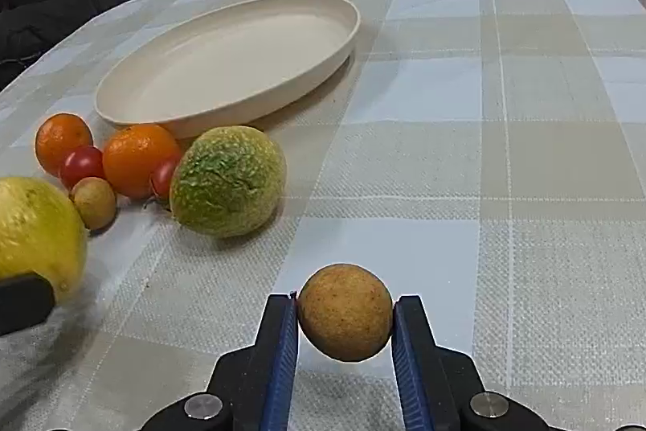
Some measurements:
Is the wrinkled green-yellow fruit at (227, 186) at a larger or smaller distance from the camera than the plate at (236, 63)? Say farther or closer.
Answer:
closer
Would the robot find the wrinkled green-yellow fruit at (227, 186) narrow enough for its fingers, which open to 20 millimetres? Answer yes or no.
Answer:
no
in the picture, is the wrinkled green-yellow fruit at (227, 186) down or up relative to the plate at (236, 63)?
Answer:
down
